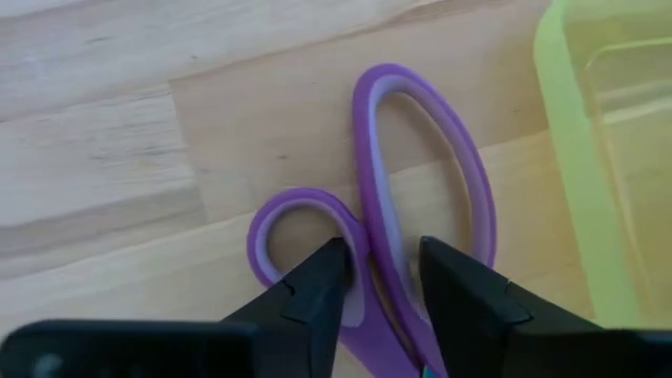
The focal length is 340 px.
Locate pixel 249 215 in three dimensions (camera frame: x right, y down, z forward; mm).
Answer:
(-27, 7, 102)

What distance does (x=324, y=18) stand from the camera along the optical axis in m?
0.103

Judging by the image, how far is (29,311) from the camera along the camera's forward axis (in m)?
0.099

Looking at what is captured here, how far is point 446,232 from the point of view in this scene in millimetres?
104

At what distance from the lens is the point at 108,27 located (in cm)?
10.0

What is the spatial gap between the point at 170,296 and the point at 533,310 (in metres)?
0.095

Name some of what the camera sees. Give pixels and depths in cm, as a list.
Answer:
- purple-handled scissors (379, 210): 9.6 cm

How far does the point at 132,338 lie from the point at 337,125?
80 millimetres

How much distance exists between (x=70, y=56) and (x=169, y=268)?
0.069 metres

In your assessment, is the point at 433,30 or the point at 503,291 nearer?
the point at 503,291

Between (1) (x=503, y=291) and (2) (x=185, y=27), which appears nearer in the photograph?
(1) (x=503, y=291)

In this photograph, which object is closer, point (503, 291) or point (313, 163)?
point (503, 291)

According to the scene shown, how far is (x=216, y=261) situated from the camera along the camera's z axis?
10.2 cm

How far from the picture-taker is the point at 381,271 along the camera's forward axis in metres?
0.099

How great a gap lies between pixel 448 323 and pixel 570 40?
0.094 meters

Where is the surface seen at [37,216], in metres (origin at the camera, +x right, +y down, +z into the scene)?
(-0.089, 0.007, 0.099)

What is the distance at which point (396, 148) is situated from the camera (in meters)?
0.103

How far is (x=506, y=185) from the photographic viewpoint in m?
0.105
